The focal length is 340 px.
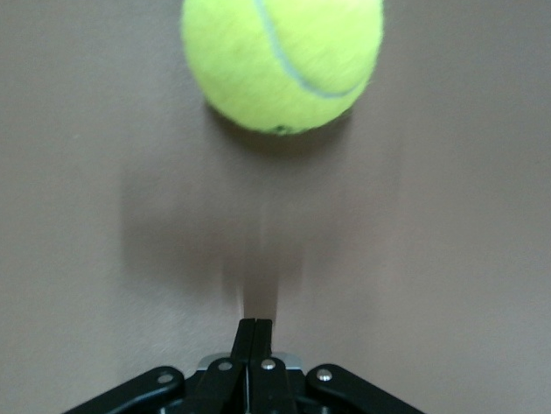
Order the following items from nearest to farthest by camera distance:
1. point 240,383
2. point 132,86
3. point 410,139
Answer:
point 240,383
point 132,86
point 410,139

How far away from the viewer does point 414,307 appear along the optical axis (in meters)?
0.175

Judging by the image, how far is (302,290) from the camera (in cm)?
16.5

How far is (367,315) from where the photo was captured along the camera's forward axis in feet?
0.564

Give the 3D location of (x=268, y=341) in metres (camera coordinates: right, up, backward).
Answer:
(-0.003, -0.055, -0.138)

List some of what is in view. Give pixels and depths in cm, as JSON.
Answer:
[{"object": "tennis ball", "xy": [282, 59], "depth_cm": 9.7}]

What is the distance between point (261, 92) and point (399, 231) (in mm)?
104

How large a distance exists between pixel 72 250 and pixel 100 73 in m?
0.077

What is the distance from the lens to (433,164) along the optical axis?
168mm

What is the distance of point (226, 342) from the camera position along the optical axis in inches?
6.43

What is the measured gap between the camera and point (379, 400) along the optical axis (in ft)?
0.313

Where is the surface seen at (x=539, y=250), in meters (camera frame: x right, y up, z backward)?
(0.144, -0.024, -0.182)

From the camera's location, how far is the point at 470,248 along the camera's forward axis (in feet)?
0.577

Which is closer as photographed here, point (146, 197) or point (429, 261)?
point (146, 197)

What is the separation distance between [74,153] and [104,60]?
4.1 centimetres

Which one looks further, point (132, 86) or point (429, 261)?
point (429, 261)

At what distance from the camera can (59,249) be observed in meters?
0.148

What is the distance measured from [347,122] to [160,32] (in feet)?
0.297
